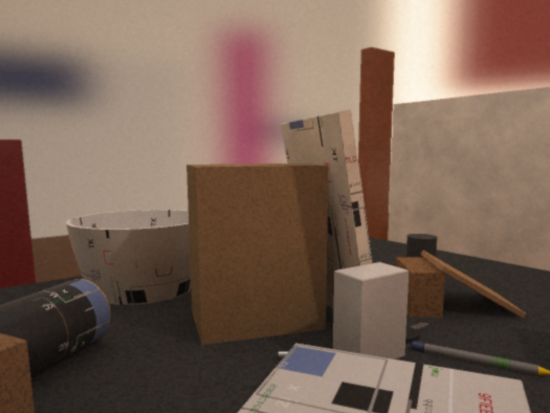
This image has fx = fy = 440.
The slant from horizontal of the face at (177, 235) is 82°.
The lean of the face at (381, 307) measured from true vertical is 0°.
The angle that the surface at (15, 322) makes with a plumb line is 50°.
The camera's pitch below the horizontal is 7°.
